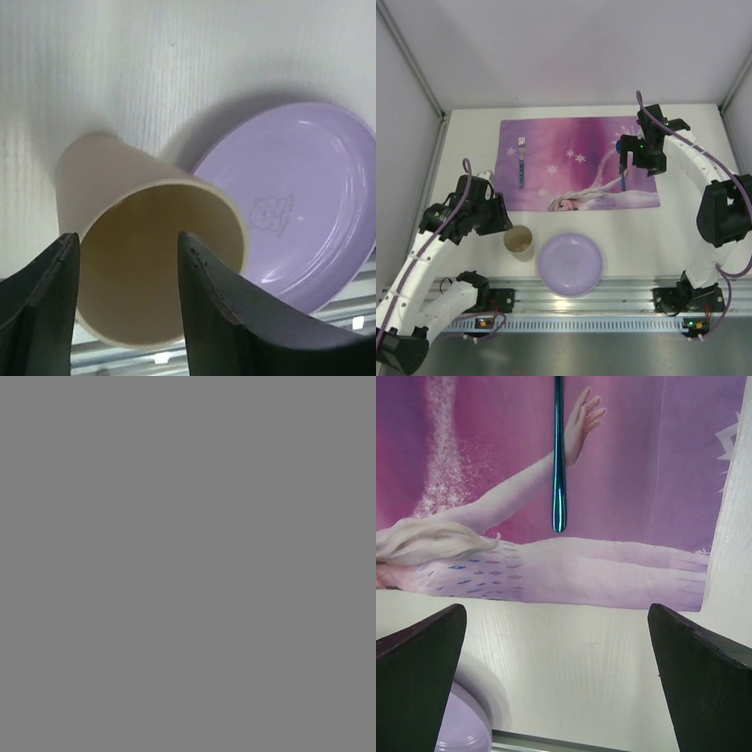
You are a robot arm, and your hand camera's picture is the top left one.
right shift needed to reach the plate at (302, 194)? yep
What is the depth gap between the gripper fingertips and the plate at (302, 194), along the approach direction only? The plate at (302, 194) lies ahead of the gripper tips, along the gripper axis, by 14.6 cm.
